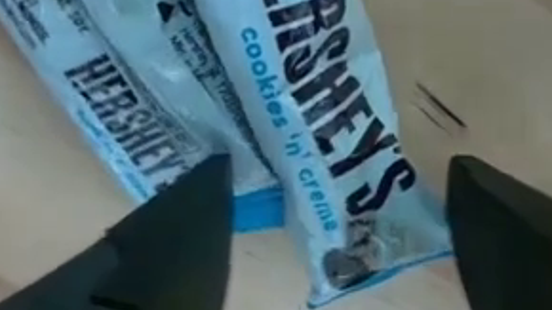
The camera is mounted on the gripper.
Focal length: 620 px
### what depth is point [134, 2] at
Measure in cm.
9.4

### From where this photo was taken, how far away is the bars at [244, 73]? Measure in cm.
9.6

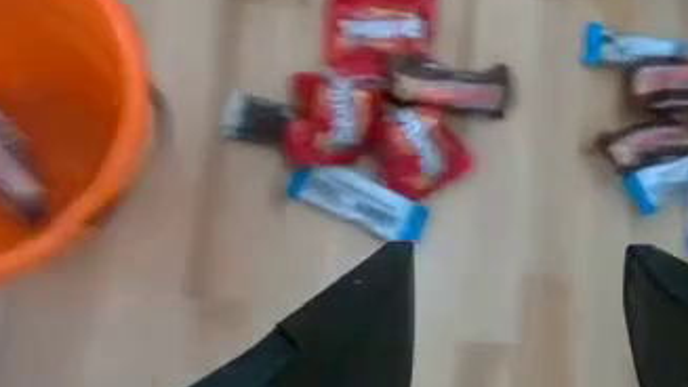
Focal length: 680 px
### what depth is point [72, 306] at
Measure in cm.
43.4

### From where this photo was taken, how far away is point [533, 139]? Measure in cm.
49.0

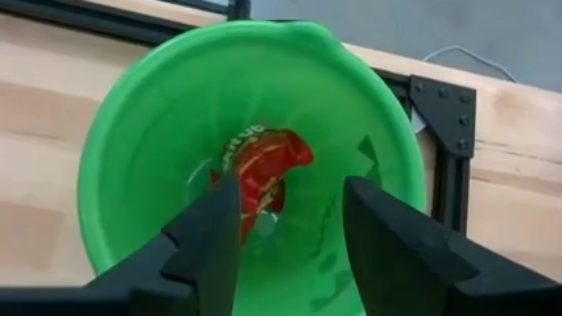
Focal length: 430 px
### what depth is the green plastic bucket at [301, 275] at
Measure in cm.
28.0

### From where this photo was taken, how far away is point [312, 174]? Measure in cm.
31.2

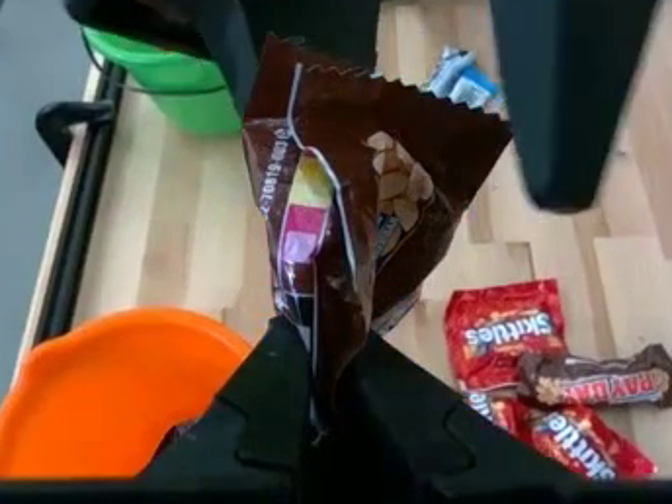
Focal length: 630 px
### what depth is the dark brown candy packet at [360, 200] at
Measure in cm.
9.4

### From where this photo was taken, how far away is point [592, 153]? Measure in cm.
9.0

